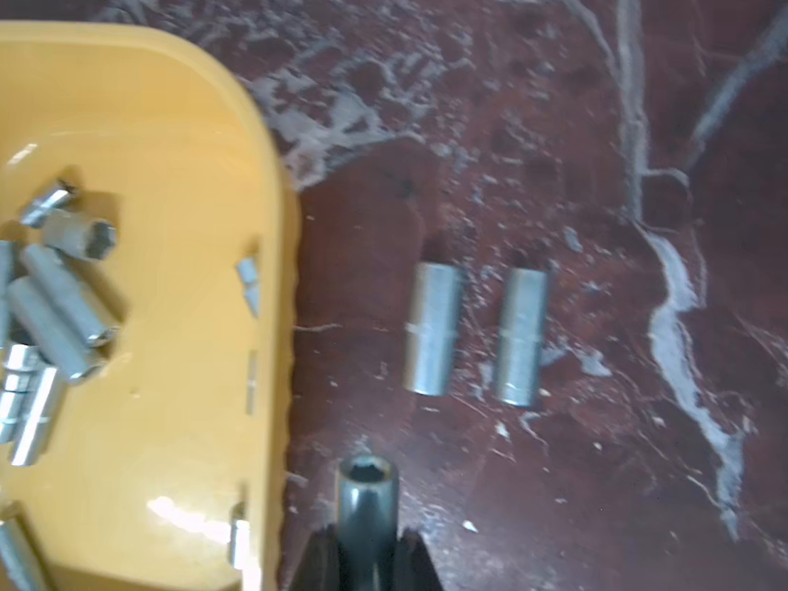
Suppose the thin socket at pixel column 56, row 340 and the short silver steel socket at pixel column 431, row 328 switched positions. On which side of the short silver steel socket at pixel column 431, row 328 would the thin socket at pixel column 56, row 340 then be, left or right?
Right
A box must be placed so both the thin socket at pixel column 56, row 340 and the short silver steel socket at pixel column 431, row 328 are to its left in the image. Which one should it sit just beside, the thin socket at pixel column 56, row 340 or the short silver steel socket at pixel column 431, row 328?
The short silver steel socket
